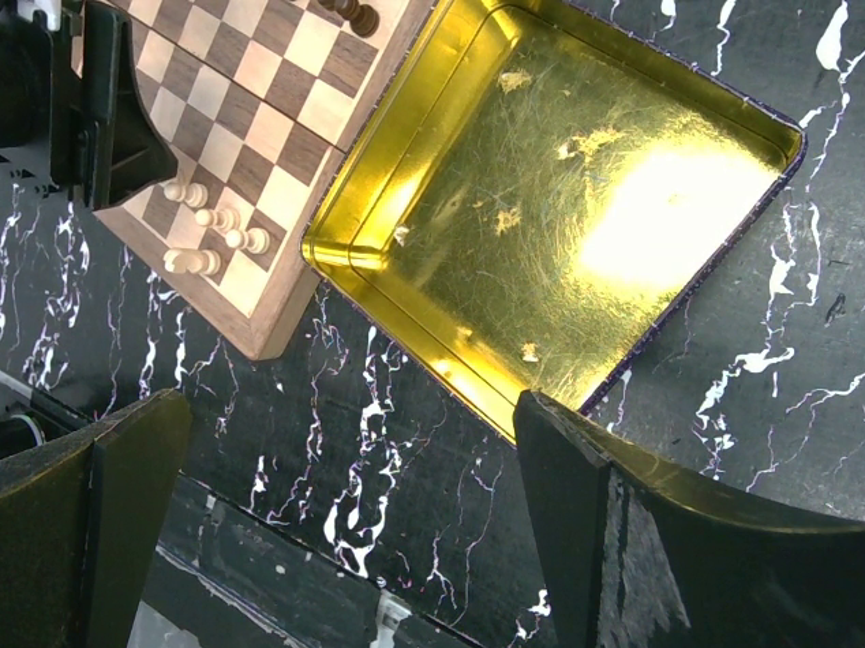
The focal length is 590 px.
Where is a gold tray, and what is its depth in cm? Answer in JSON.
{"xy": [562, 171], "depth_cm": 30.0}
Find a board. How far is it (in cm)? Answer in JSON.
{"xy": [262, 78], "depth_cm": 36.7}
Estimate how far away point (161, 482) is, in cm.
13.2
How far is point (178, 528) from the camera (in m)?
0.463
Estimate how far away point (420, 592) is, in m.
0.358
